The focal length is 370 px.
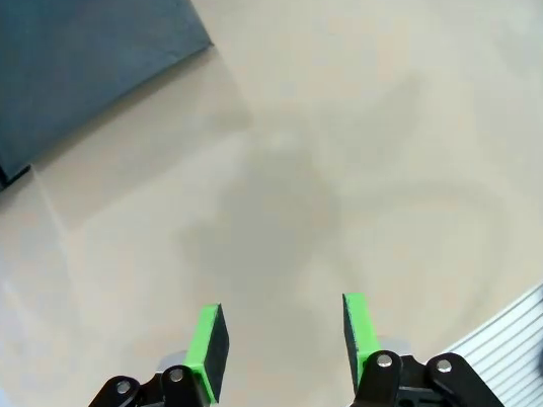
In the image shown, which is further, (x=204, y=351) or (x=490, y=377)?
(x=490, y=377)

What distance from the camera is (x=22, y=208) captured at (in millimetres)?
331

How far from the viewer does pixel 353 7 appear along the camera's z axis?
12.67 inches

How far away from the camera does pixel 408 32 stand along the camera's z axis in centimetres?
32.7

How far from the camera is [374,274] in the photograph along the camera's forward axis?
357mm

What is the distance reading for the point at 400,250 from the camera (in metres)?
0.355

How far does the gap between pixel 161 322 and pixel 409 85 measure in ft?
1.135

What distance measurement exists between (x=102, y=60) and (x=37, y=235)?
0.203 metres

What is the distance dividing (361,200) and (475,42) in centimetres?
22.1

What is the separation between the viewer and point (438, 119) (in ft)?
1.114

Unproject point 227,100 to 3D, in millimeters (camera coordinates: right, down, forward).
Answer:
(-41, -95, 329)

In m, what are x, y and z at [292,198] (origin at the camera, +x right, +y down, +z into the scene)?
(0.019, -0.004, 0.343)

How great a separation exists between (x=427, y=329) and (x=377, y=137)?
0.715 ft

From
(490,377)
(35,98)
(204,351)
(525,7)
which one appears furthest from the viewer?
(490,377)

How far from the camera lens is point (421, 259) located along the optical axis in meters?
0.357

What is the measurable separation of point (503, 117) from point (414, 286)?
0.694 feet

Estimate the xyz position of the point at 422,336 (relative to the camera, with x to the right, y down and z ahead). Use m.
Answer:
(0.169, 0.148, 0.369)

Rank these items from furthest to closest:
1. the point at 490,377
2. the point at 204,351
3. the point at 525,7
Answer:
1. the point at 490,377
2. the point at 525,7
3. the point at 204,351

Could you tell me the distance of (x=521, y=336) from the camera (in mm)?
532

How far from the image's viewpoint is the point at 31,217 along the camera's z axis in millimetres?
333

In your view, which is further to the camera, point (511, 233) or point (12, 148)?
point (511, 233)

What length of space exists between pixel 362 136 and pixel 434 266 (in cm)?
15.7

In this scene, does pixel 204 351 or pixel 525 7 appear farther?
pixel 525 7
